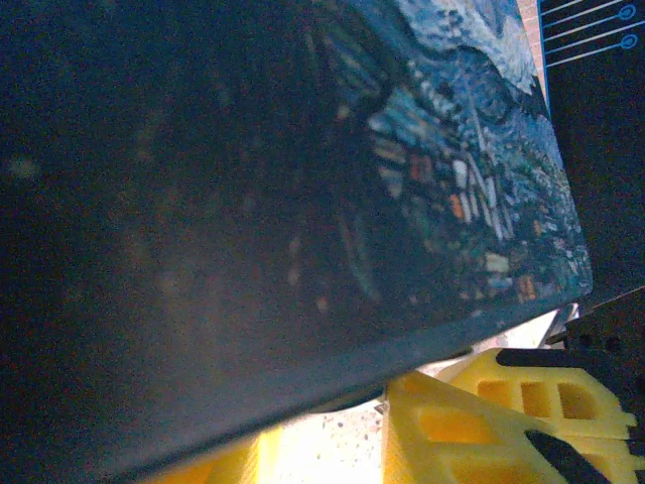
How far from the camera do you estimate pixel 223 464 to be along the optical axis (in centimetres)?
5.3

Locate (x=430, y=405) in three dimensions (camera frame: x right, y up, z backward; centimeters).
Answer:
(2.0, -3.0, -7.0)

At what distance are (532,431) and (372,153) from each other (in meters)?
0.05

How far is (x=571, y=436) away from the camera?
11.3cm

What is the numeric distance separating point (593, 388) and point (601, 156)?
1.865 ft

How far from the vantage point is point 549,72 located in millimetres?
579

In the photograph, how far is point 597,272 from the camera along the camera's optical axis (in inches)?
23.27

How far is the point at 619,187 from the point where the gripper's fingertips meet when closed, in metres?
0.63

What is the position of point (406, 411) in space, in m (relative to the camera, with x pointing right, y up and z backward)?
(0.015, -0.029, -0.068)

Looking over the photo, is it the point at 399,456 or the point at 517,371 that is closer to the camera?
the point at 399,456

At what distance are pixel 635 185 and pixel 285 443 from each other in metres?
0.62

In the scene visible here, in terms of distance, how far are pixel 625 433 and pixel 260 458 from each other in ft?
0.36

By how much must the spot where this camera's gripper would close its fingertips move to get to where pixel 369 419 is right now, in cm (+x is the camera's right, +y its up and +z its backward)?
(2.2, -5.3, -9.8)

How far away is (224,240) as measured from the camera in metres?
0.04

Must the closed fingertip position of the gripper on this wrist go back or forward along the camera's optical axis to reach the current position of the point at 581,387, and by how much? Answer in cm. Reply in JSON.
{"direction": "forward", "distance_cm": 2.7}

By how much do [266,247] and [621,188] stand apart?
67.0cm

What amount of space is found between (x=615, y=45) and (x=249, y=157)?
2.225ft

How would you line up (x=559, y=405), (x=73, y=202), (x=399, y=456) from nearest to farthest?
(x=73, y=202)
(x=399, y=456)
(x=559, y=405)

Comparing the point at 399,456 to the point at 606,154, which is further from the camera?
the point at 606,154

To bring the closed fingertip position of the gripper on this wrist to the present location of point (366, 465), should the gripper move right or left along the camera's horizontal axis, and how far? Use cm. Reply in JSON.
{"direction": "right", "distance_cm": 2.0}

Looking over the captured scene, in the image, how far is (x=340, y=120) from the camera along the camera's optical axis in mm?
57

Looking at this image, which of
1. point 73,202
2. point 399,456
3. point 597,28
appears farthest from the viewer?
point 597,28

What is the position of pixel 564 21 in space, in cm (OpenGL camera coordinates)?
(34.8, 31.5, -55.6)

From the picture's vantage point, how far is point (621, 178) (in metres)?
0.55

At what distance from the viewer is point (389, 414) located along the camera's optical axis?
7.0 centimetres

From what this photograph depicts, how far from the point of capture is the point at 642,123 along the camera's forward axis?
0.52 m

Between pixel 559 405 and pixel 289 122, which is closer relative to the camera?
pixel 289 122
